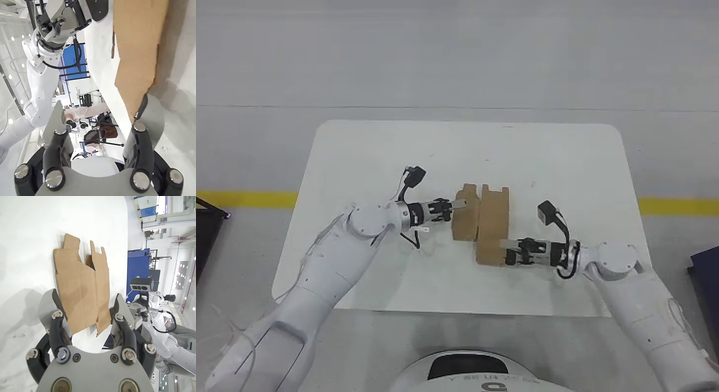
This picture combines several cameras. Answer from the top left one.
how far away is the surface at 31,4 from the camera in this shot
1077 mm
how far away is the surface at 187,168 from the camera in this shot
99 mm
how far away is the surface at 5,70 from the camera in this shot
4284 mm
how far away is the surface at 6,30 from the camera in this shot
4486 mm
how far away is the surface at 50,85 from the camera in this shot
430 mm
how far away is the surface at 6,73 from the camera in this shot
4310 mm
